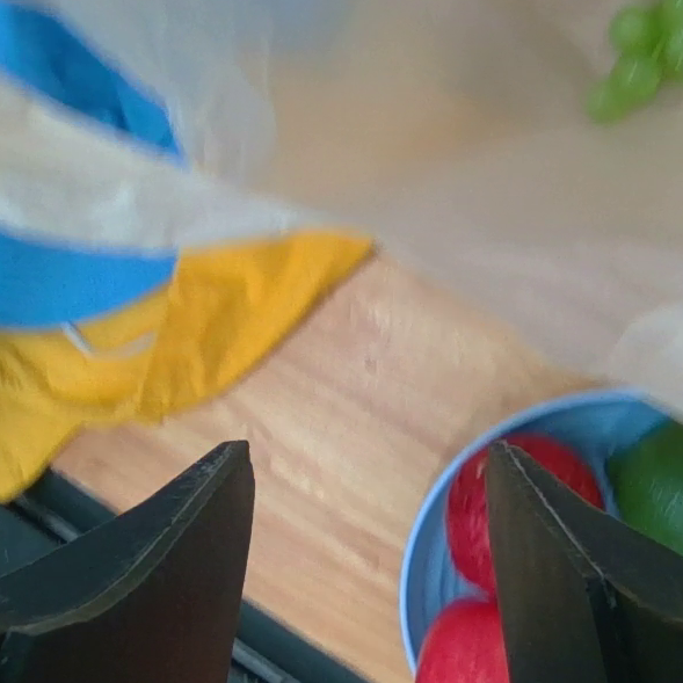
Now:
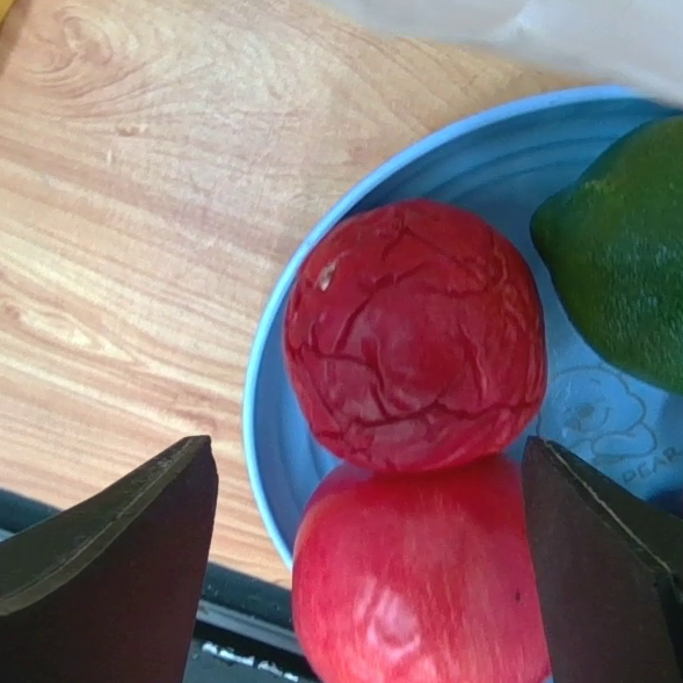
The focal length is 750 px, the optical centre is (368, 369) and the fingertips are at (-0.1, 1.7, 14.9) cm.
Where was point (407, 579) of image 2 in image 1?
[494, 665]
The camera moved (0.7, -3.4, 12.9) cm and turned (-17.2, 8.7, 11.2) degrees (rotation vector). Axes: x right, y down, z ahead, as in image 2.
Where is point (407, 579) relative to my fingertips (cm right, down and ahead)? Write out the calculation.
Same point in image 1: (494, 665)
Lens distortion: small
With the camera's turn undone = (494, 665) rotated by (17.2, -8.7, -11.2) degrees = (404, 408)
Shift in y = 408 - 579 = -171 px
Pixels from centre = 408 - 369 = 39 px
Depth = (focal length · move down - pixels from centre · move ahead) / shift = (750 · (-3.4) - 39 · 12.9) / (-171) = (-2550 - 503.1) / (-171) = -3053.1 / (-171) = 17.9 cm
Right of the camera = (x - centre x) · depth / focal length = (407 - 368) · 17.9 / 750 = 0.9 cm
Down from the camera = (y - centre y) · depth / focal length = (579 - 369) · 17.9 / 750 = 5.0 cm
Offset = (right, down, depth) - fingertips = (0.9, 5.0, 17.9) - (-0.1, 1.7, 14.9) = (1.0, 3.3, 3.0) cm
Between the fingers? no
